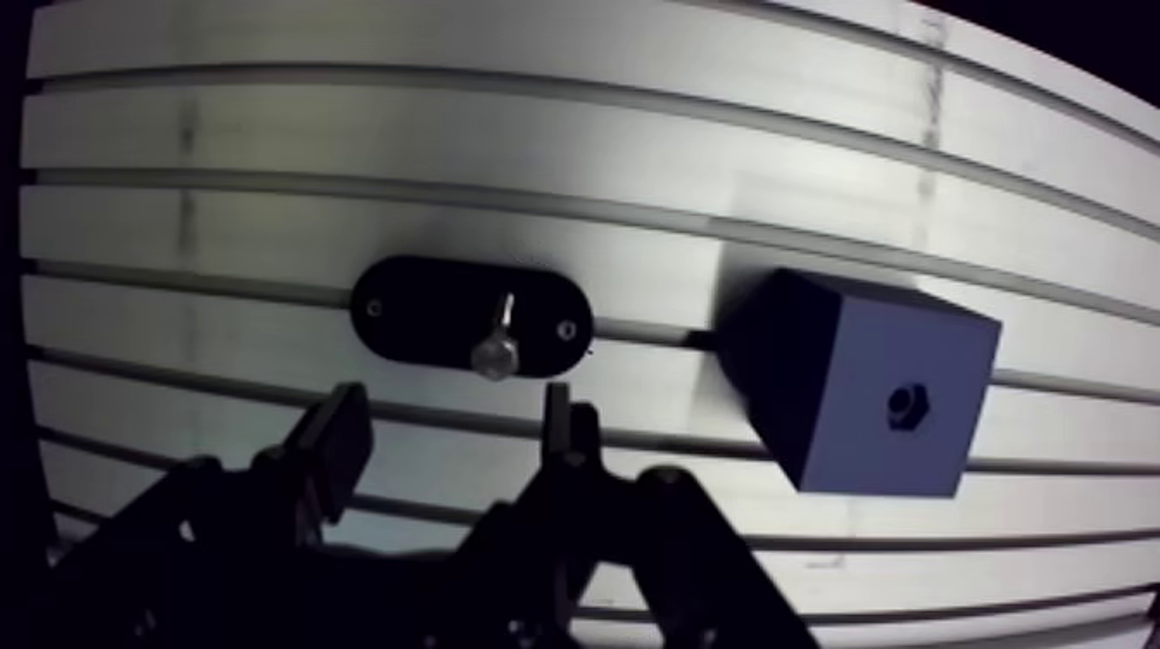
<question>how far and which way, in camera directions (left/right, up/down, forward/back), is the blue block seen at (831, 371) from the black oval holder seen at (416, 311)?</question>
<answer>right by 155 millimetres, then down by 23 millimetres, then back by 54 millimetres</answer>
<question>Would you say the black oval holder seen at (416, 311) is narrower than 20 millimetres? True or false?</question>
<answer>false</answer>
